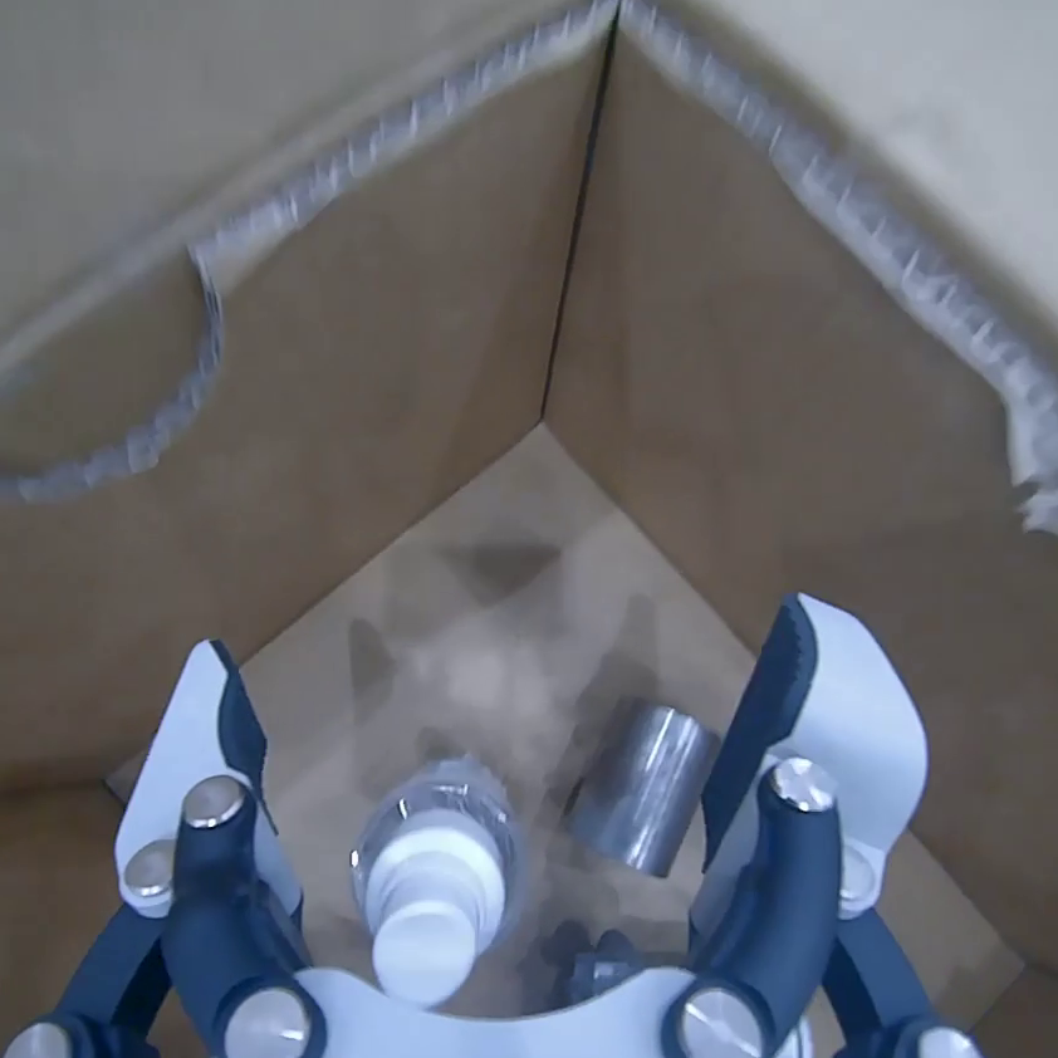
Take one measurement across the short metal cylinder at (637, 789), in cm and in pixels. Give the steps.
Actual span ≈ 5.1 cm
Edge pixels: (609, 858), (672, 706)
Span in pixels = sqrt((672 - 609)^2 + (858 - 706)^2) = 165 px
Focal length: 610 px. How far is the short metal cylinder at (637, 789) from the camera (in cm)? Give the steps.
Depth = focal length * actual span / span in pixels = 610 * 5.1 / 165 = 18.9 cm
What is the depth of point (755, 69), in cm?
9.6
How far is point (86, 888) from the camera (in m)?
0.177
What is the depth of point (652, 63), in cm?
10.3
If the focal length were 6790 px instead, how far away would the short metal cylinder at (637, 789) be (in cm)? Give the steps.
Depth = focal length * actual span / span in pixels = 6790 * 5.1 / 165 = 209.9 cm
